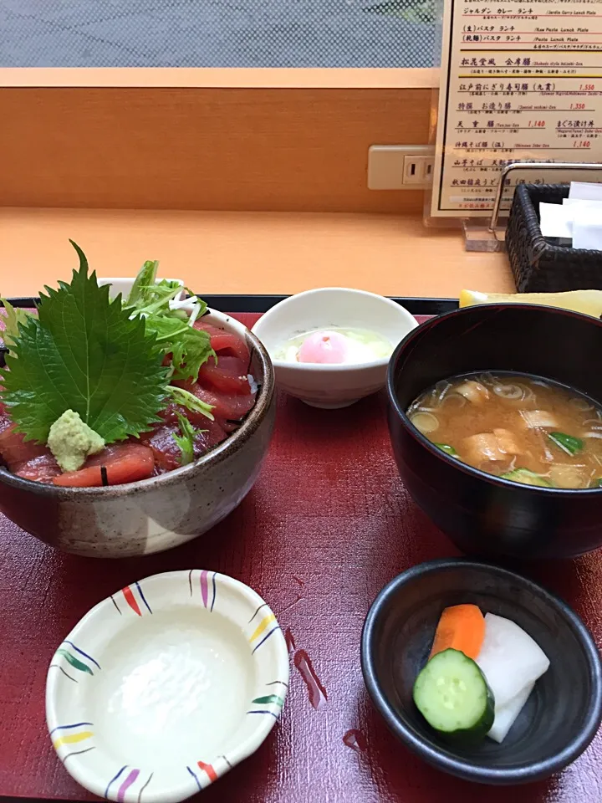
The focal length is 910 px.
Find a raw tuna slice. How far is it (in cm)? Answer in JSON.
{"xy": [114, 466], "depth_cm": 44.2}
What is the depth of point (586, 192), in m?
0.760
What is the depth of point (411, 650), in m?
0.440
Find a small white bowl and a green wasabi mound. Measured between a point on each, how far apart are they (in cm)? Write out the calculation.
Small white bowl: at (329, 317), depth: about 67.4 cm
Green wasabi mound: at (73, 441), depth: about 45.0 cm
Difference across the image: about 15.6 cm
Depth difference = 67.4 - 45.0 = 22.4 cm
Distance = sqrt(difference across the image^2 + depth difference^2) = sqrt(15.6^2 + 22.4^2) = 27.3 cm
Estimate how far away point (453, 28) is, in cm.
71.9
